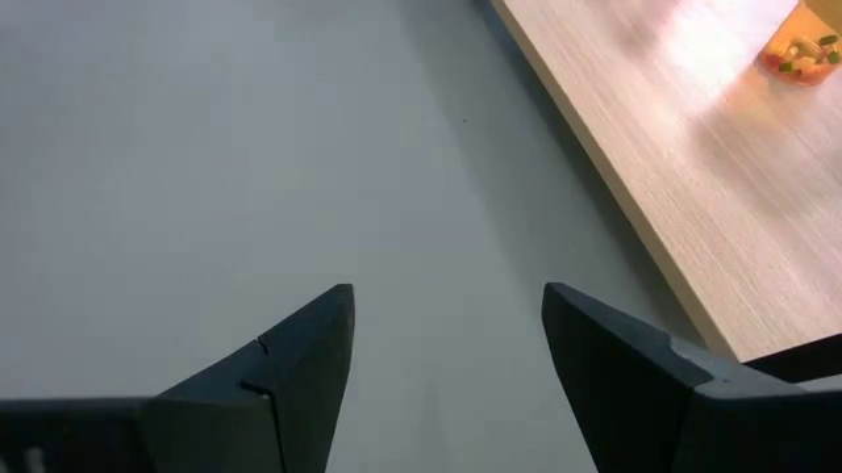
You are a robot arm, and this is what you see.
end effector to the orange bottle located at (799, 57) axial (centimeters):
17.0
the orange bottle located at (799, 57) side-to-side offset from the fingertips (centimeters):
right 21.0
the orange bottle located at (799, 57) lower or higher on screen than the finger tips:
higher
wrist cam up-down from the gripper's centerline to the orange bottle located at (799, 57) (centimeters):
up 6.7
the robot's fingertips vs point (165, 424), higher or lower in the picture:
higher
